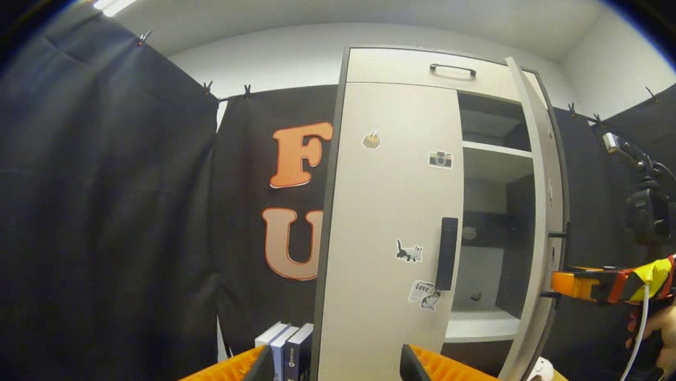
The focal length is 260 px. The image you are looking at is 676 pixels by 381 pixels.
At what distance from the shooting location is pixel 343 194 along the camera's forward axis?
491mm

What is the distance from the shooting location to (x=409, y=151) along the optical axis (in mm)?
493

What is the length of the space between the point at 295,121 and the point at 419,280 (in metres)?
0.935

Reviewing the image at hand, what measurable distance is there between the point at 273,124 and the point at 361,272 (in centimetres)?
92.6

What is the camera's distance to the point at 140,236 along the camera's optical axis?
0.665m

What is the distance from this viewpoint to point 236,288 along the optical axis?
0.987 metres

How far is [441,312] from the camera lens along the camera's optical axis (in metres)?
0.416

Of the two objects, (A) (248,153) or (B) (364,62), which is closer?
(B) (364,62)

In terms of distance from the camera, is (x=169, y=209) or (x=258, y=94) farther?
(x=258, y=94)

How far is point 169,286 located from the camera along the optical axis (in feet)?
2.469

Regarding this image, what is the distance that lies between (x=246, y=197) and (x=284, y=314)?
1.967ft

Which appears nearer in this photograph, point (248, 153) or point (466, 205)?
point (466, 205)

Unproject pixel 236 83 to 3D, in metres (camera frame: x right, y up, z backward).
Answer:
(-0.558, 0.697, -1.255)

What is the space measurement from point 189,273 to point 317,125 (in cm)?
89.1

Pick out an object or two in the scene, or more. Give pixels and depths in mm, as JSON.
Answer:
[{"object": "shoe cabinet", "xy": [389, 238], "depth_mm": 460}]

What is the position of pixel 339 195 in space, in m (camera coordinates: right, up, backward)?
(0.002, -0.011, -0.491)

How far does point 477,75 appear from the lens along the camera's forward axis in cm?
51.6

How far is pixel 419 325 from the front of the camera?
41.8 cm
